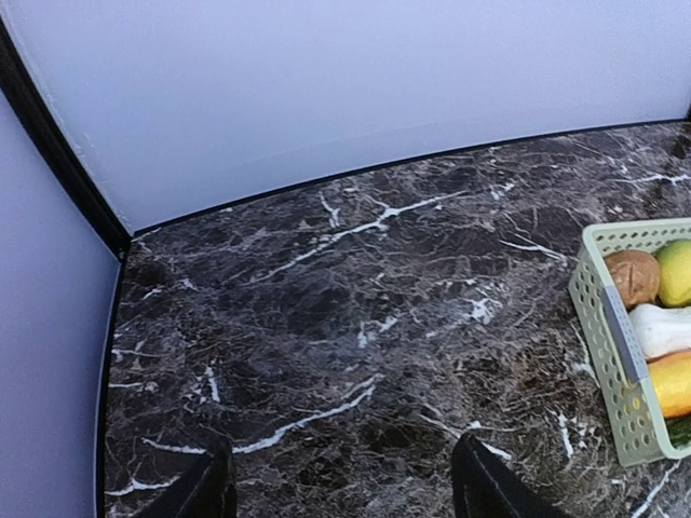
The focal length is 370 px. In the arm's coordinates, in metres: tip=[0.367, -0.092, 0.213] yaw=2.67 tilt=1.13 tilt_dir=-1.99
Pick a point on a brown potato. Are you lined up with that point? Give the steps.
Brown potato: at (634, 270)
Where the gripper would land, going straight down: (373, 500)
Gap right in the picture ≈ 0.252 m
Gap up in the picture ≈ 0.143 m
Picture right, in the arm's axes = (cos(yaw), sin(yaw)) = (cos(2.67), sin(2.67)) = (-0.891, 0.454)
Picture up, in the arm's axes = (-sin(yaw), cos(yaw)) = (-0.454, -0.891)
Move = gap right × picture right + gap up × picture up = 0.252 × (-0.891, 0.454) + 0.143 × (-0.454, -0.891) = (-0.289, -0.013) m
New position = tip + move = (0.367, -0.092) + (-0.289, -0.013) = (0.078, -0.105) m
Distance to move = √((-0.289)² + (-0.013)²) = 0.289 m
Lined up (within 0.02 m)? 0.289 ≥ 0.02, so no
